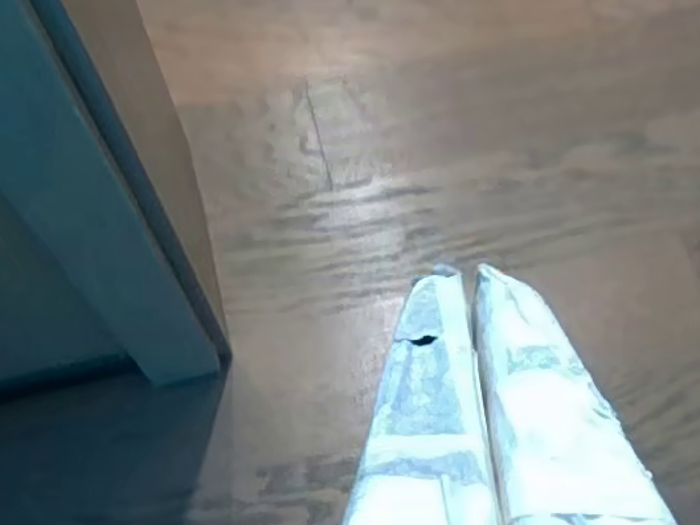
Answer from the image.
From the lens, pixel x=160, y=385 is about 30 in away.
From pixel x=118, y=167 to pixel x=236, y=456 it is 13 in.
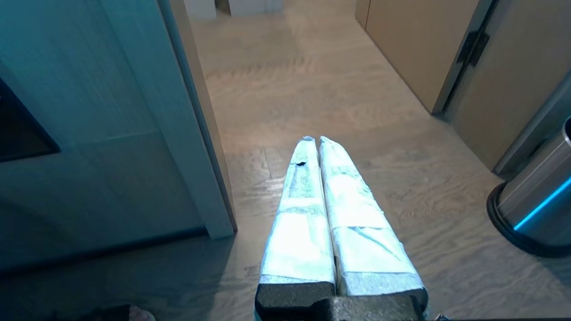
From the lens, pixel x=376, y=148 is about 41 in away.
From pixel x=526, y=36 to pixel x=376, y=148 it is 19 in.
